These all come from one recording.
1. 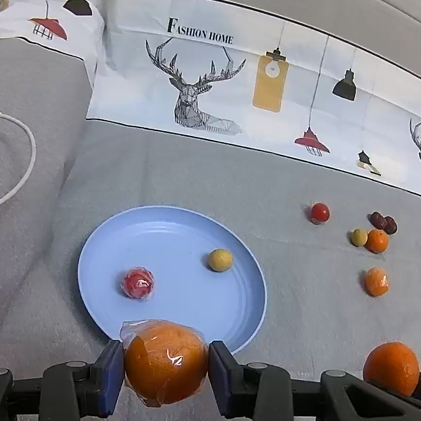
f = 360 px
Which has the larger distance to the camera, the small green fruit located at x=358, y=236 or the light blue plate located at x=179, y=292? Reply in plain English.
Seen from the camera, of the small green fruit located at x=358, y=236 and the light blue plate located at x=179, y=292 the further one is the small green fruit.
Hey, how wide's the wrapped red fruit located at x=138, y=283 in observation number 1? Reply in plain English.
The width of the wrapped red fruit located at x=138, y=283 in observation number 1 is 3.2 centimeters.
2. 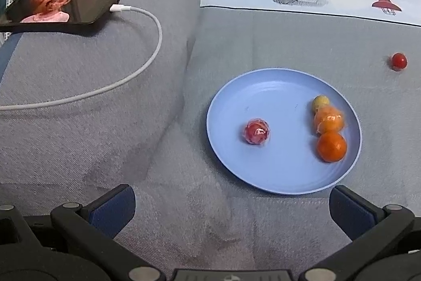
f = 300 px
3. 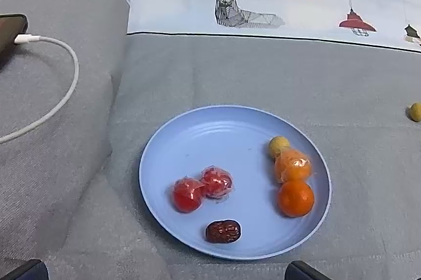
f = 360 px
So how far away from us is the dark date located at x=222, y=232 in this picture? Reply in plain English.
The range from the camera to the dark date located at x=222, y=232 is 33.1 centimeters.
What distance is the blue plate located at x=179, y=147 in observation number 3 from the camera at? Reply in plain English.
The camera is separated from the blue plate located at x=179, y=147 in observation number 3 by 41.0 centimeters.
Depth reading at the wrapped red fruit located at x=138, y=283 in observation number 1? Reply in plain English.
Relative to the camera, the wrapped red fruit located at x=138, y=283 in observation number 1 sits at a depth of 35.3 centimeters.
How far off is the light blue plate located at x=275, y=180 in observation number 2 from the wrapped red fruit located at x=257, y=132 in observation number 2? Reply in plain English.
The vector from the wrapped red fruit located at x=257, y=132 in observation number 2 to the light blue plate located at x=275, y=180 in observation number 2 has a length of 6.2 centimeters.
